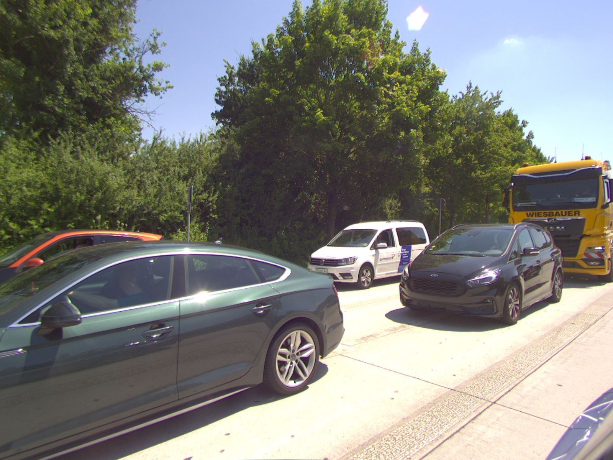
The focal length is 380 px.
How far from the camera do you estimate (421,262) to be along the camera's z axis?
22.9 feet

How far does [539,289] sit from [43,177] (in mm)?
12957

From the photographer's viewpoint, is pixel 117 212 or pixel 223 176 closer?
pixel 117 212

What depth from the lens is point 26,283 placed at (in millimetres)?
3304

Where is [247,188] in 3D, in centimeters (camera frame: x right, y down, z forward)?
(-263, -176, 1680)

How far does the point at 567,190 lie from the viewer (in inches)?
519

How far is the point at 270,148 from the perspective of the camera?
17.5 m

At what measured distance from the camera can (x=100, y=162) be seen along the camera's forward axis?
1270cm

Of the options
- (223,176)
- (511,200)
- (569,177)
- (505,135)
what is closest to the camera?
(569,177)

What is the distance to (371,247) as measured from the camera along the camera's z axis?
10495mm

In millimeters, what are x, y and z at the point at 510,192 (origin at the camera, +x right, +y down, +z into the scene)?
(6661, -1186, 12818)

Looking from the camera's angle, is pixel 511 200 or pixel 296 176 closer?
pixel 511 200

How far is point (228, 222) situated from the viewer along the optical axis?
1553 cm

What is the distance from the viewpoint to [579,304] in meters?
7.86

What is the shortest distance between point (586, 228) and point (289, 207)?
1124cm

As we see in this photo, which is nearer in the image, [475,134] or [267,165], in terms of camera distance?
[267,165]

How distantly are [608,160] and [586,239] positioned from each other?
2.44 metres

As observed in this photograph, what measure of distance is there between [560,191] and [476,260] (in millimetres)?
7340

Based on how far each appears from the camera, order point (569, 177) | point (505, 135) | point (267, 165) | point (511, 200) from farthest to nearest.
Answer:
point (505, 135) → point (267, 165) → point (511, 200) → point (569, 177)

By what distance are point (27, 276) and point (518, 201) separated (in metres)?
12.9

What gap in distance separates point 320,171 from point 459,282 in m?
11.3

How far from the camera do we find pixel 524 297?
25.7 feet

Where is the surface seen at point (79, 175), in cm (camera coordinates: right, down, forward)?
(-665, -152, 1078)
